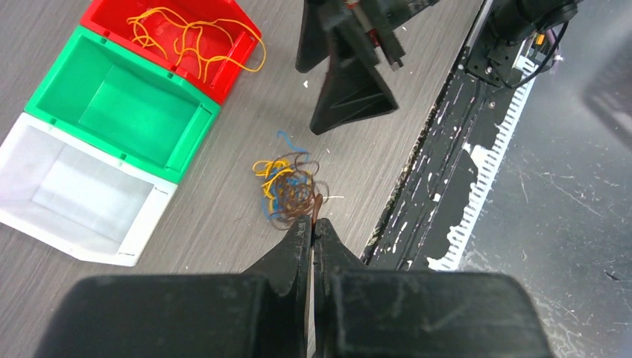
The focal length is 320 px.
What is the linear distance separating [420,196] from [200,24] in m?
0.42

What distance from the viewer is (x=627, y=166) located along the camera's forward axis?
0.54m

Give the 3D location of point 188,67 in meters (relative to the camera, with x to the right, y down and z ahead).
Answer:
(-0.184, -0.165, 0.466)

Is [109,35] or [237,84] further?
[237,84]

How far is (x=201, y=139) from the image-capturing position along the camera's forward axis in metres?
0.43

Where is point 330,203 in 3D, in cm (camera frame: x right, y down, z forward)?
(2.2, 3.3, 47.9)

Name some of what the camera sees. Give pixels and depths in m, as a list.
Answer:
- white plastic bin (82,194): 0.440 m

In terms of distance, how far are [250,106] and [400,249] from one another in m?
0.31

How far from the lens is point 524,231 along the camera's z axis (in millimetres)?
507

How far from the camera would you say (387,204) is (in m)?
0.50

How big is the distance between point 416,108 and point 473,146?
0.11 m

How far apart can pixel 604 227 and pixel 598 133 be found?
0.509 feet

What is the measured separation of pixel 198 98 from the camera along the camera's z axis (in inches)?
16.22

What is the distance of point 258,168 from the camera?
1.544ft

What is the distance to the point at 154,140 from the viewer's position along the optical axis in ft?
1.49

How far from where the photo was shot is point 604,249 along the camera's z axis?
520mm

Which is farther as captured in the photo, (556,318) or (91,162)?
(556,318)

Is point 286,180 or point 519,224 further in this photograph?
point 519,224
